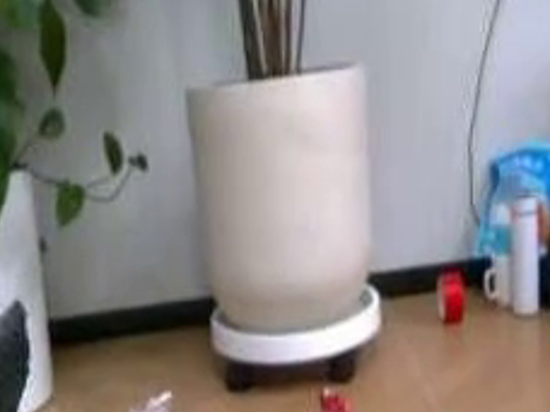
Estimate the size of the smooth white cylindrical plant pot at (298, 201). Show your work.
Actual size ≈ 35.1 cm
Edge pixels: (203, 214), (368, 192)
Size in pixels = √((368 − 203)² + (214 − 192)²) = 166 px
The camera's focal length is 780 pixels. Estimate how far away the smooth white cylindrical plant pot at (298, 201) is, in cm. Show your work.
Distance from the camera = focal length × actual size / size in pixels = 780 × 35.1 / 166 = 164.9 cm
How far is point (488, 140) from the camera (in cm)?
210.3
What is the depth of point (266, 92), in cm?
154.0
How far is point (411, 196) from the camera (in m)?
2.131
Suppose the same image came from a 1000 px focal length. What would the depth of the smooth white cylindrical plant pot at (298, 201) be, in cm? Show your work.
Distance from the camera = focal length × actual size / size in pixels = 1000 × 35.1 / 166 = 211.4 cm
